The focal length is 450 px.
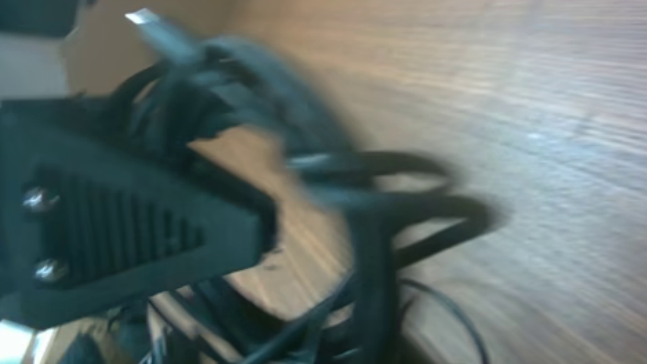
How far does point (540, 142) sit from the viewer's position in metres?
0.235

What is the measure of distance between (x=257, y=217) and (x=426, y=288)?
0.180 meters

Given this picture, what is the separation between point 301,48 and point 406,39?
0.181m

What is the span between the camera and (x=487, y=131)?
264mm

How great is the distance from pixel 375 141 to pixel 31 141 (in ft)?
0.855

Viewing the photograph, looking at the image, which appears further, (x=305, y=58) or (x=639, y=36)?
(x=305, y=58)

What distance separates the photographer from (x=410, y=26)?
1.164 feet

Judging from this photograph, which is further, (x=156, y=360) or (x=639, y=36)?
(x=156, y=360)

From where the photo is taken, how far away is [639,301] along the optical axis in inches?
7.06

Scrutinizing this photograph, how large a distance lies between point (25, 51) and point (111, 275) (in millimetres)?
73

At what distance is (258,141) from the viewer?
1.696 ft

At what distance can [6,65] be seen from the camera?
125 mm

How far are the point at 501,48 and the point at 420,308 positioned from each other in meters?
0.163

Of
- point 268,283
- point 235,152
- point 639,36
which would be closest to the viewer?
point 639,36

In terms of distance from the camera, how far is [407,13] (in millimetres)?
364

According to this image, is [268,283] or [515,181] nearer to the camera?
[515,181]

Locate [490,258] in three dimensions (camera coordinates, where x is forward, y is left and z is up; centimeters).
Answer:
(23.6, -8.7, -4.0)

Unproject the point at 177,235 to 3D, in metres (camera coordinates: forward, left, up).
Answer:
(0.111, 0.037, -0.013)

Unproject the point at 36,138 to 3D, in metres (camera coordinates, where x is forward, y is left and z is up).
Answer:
(0.110, 0.073, 0.011)

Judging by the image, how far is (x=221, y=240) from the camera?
0.110m

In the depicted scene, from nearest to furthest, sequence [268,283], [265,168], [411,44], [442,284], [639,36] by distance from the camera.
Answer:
[639,36] < [442,284] < [411,44] < [268,283] < [265,168]

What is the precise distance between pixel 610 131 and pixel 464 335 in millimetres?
121

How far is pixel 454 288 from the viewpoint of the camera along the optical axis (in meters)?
0.248
